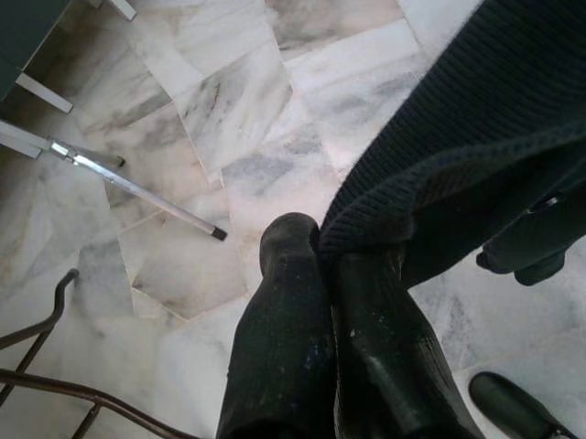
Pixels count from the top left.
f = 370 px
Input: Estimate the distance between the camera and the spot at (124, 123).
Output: 1057 mm
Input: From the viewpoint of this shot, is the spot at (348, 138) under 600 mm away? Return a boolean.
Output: false
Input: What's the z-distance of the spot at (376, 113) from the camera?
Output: 780 mm
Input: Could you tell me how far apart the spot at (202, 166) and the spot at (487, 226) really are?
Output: 861 mm
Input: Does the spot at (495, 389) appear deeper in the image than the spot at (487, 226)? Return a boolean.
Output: true
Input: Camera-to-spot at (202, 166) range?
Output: 905 mm
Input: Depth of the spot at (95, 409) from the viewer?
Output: 666 mm
